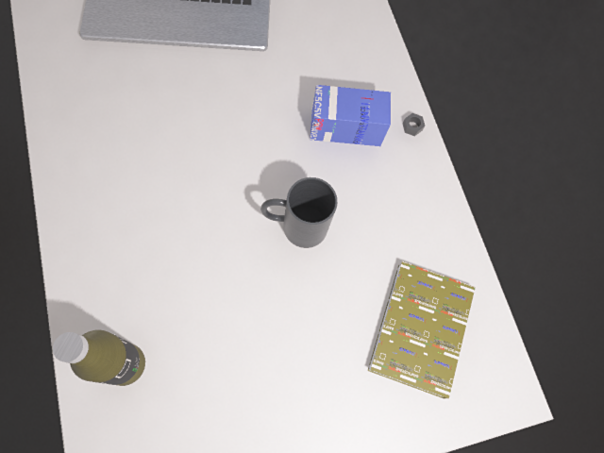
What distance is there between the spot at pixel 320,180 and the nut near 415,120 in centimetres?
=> Roughly 26.6 cm.
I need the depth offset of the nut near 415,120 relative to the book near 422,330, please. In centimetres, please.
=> Roughly 13.5 cm.
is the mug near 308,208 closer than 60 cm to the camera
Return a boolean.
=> False
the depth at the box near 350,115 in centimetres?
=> Roughly 81.8 cm.
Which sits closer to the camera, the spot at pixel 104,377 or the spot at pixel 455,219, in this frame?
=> The spot at pixel 104,377.
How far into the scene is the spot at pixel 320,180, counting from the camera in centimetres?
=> Roughly 73.6 cm.
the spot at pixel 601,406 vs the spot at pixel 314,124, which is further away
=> The spot at pixel 601,406.
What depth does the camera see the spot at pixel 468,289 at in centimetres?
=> Roughly 79.3 cm.
